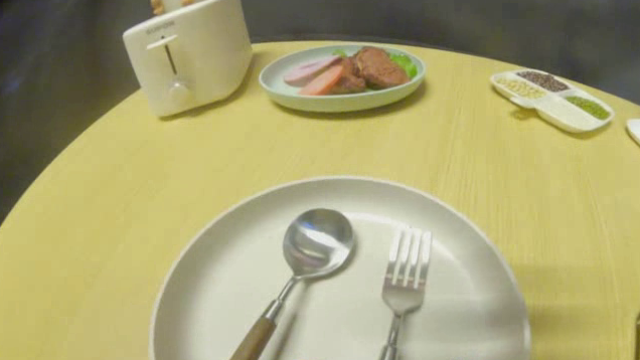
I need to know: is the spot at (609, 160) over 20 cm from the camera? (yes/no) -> Yes.
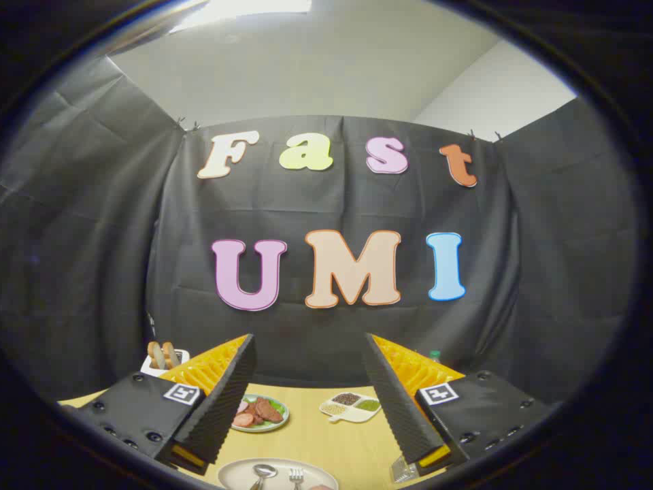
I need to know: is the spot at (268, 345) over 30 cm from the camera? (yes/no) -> Yes.
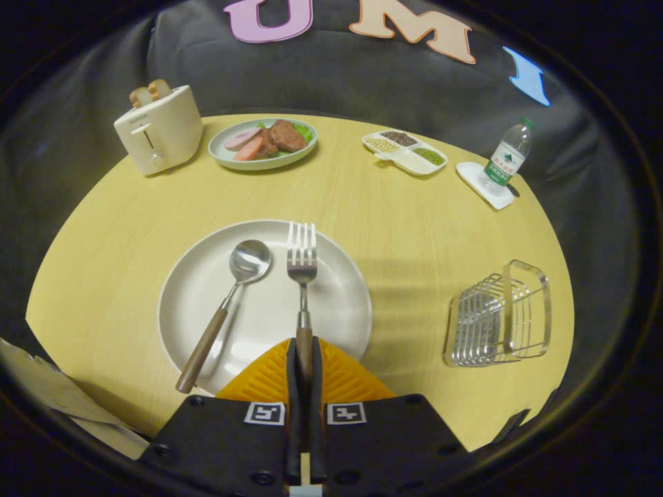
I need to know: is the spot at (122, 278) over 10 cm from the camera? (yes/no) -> Yes.
